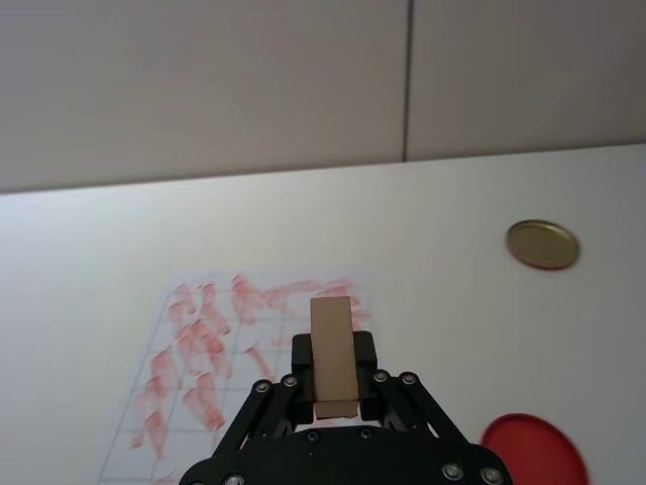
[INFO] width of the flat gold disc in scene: 6.7 cm
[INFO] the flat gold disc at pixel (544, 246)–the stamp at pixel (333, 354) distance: 30.9 cm
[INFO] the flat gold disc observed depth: 38.3 cm
